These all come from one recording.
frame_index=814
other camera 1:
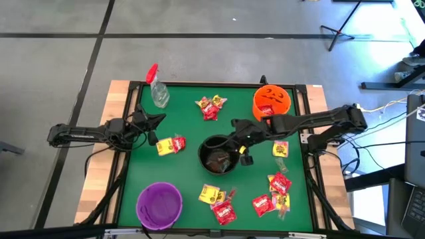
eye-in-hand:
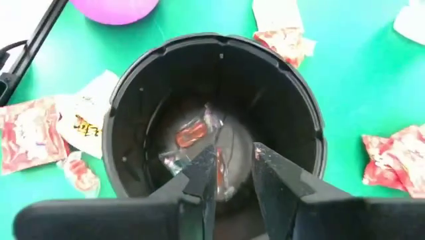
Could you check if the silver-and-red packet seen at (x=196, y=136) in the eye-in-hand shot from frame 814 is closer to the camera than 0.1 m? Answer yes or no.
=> No
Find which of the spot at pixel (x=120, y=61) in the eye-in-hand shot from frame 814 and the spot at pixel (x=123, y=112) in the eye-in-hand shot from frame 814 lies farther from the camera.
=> spot at pixel (x=120, y=61) in the eye-in-hand shot from frame 814
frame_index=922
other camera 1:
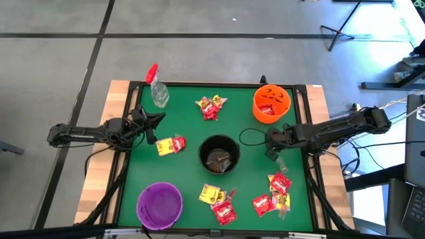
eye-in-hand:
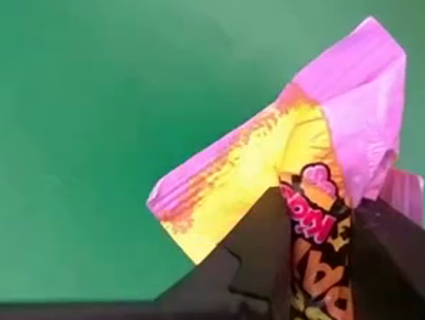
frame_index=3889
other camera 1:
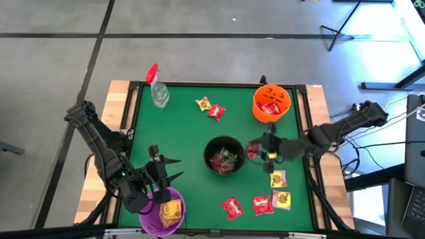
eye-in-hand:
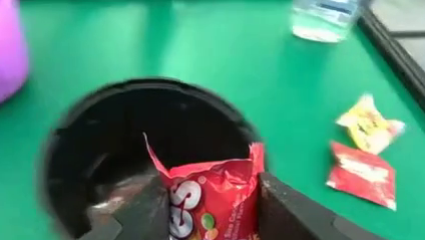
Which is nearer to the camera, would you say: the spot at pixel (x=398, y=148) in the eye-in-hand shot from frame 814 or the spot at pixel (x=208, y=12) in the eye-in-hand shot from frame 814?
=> spot at pixel (x=398, y=148) in the eye-in-hand shot from frame 814
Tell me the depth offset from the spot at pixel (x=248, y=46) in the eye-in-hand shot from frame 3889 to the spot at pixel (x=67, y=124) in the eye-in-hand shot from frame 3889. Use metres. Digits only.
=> -0.309
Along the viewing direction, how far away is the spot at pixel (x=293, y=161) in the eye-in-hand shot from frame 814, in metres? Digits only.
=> 0.204
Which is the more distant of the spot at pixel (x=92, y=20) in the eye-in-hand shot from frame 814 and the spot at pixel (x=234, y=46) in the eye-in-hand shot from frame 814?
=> spot at pixel (x=92, y=20) in the eye-in-hand shot from frame 814
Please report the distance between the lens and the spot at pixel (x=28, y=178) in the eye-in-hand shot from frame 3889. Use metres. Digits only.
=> 0.352
